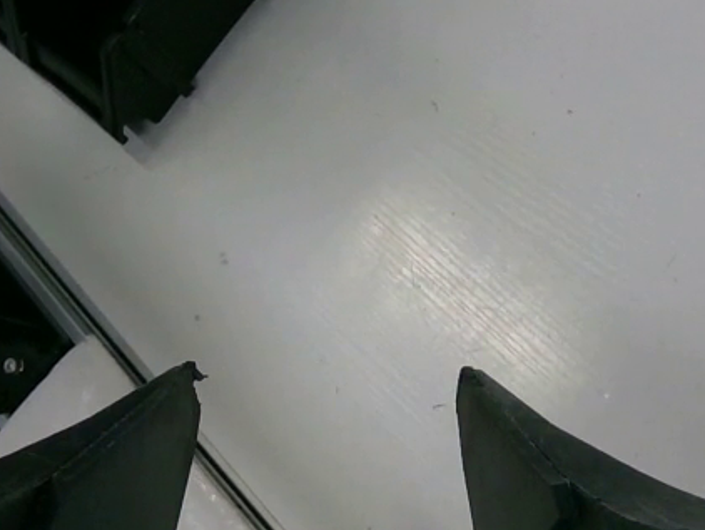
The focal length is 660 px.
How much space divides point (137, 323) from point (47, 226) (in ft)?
0.371

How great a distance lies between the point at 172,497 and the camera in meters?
0.127

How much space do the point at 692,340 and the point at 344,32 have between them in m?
0.278

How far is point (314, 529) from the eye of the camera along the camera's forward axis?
0.349m

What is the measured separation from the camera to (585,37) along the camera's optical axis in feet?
1.244

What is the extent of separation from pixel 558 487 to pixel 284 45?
0.411 meters

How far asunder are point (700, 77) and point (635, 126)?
1.64 inches

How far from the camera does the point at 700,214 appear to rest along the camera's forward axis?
1.092 feet

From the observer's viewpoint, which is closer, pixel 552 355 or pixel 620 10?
pixel 552 355

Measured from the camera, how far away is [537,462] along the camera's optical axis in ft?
0.291

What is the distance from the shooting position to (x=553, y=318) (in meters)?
0.341

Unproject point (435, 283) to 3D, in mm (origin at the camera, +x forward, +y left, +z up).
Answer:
(367, -46, -11)

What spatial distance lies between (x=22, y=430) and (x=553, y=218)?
1.165 ft

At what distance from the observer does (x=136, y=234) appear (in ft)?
1.448

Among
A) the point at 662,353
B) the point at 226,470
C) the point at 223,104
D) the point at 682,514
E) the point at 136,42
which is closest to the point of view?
the point at 682,514

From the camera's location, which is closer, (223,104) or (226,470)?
(226,470)

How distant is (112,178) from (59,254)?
0.066 m

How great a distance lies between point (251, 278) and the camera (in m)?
0.404

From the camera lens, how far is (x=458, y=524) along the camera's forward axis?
1.072ft

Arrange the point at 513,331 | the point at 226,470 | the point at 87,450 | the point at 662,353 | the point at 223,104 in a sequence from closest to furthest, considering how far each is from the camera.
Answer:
the point at 87,450 < the point at 662,353 < the point at 513,331 < the point at 226,470 < the point at 223,104

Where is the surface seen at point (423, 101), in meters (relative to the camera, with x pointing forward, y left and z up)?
(0.401, -0.043, 0.098)

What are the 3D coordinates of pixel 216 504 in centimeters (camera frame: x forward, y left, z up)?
(36.6, 7.8, -13.6)

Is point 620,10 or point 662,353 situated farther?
point 620,10
